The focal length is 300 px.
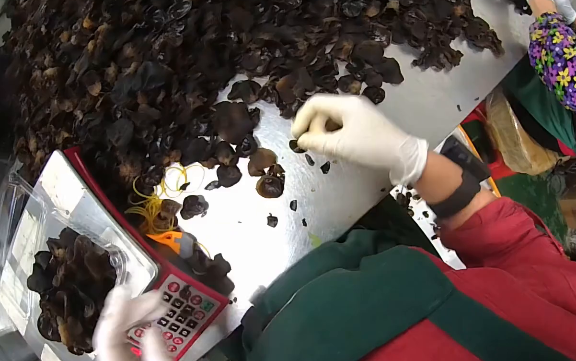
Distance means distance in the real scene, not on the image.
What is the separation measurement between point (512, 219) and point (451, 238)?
8.0 centimetres

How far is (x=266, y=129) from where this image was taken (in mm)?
406

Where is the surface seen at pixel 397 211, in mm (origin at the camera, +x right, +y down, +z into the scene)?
(194, 53, 498)

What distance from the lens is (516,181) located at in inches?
53.01

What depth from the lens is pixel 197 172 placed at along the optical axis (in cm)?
39.9

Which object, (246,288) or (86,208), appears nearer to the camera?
(86,208)

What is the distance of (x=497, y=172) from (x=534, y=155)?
0.193 m

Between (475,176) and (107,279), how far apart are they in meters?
0.428

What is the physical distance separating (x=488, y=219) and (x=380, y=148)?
144 millimetres

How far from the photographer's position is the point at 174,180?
0.396m

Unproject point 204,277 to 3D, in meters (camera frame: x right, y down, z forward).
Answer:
(-0.117, 0.131, 0.382)

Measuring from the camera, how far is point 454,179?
27.9 cm

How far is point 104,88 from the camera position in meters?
0.350

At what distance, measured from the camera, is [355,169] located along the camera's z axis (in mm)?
402

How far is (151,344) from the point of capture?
0.174m

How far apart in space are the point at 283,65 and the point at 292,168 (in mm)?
146

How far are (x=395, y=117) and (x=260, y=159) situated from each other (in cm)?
20.5

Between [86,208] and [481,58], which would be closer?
[86,208]

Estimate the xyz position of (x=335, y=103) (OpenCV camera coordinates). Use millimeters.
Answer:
(48, -81, 300)

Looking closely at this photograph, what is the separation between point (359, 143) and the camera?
0.286 meters
